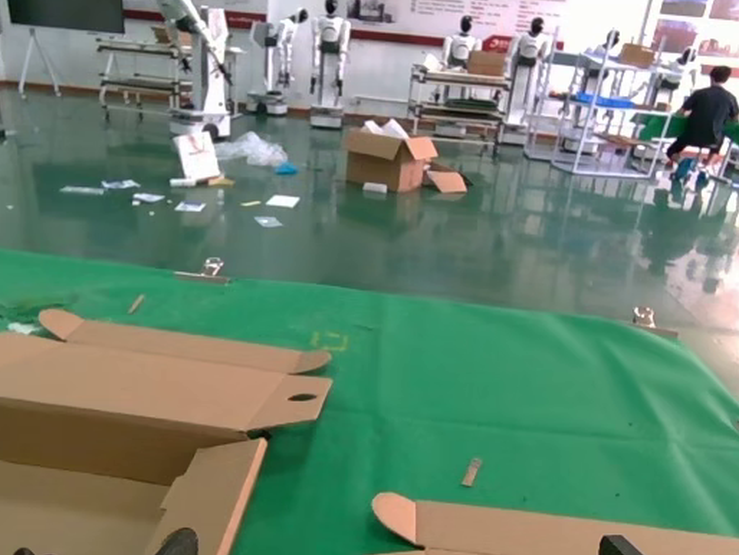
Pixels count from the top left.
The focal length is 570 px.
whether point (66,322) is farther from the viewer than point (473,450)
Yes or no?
yes
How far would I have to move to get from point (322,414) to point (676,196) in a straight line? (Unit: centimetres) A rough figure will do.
541 cm
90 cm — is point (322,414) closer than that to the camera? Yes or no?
yes
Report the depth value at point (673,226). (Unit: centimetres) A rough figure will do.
427 cm
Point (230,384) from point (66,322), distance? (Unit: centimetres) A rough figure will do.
22 cm
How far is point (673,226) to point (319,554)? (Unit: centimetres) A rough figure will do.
459 cm
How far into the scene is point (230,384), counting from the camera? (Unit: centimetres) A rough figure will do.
49 cm
